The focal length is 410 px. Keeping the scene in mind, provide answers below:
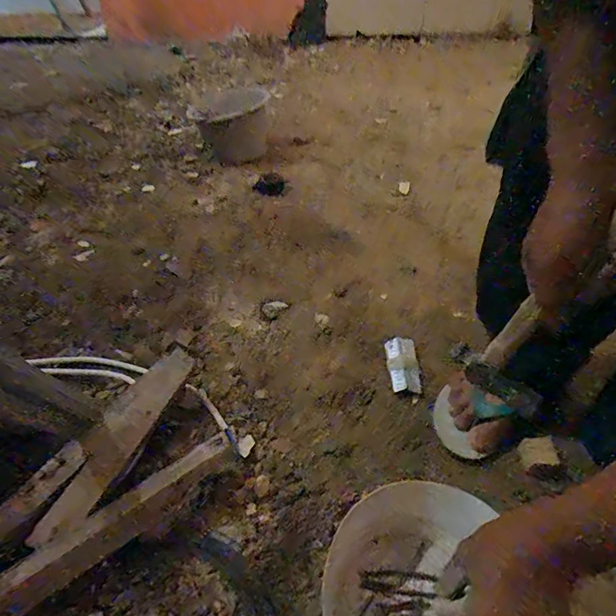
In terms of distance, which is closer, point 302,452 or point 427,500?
point 427,500

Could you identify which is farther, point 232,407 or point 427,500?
point 232,407

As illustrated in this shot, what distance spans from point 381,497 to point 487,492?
138 millimetres

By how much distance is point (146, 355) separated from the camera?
2.553 feet

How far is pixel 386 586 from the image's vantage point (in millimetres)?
460

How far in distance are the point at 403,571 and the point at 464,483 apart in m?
0.143

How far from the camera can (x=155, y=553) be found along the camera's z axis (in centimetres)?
49.5

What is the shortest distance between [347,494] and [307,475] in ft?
0.199

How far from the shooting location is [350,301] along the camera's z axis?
32.12 inches

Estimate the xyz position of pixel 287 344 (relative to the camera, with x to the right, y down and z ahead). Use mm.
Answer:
(-38, 68, 754)

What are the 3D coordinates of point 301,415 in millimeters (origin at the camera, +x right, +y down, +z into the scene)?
(-10, 171, 644)

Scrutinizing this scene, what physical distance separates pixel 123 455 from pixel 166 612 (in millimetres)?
192

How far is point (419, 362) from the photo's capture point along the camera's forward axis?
2.263ft

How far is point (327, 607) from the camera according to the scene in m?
0.450

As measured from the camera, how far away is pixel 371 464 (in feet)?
1.917

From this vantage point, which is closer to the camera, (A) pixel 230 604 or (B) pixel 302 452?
(A) pixel 230 604

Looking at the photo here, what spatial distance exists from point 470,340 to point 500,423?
144 mm

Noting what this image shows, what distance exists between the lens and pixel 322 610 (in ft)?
1.480

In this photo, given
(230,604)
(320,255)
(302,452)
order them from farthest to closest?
(320,255)
(302,452)
(230,604)

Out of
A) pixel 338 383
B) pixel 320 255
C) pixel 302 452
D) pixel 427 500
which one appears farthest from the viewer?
pixel 320 255

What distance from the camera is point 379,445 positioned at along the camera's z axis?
1.980ft

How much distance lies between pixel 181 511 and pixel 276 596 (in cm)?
15.4

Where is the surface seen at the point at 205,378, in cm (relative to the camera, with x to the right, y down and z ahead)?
(-17.1, 11.7, 67.5)
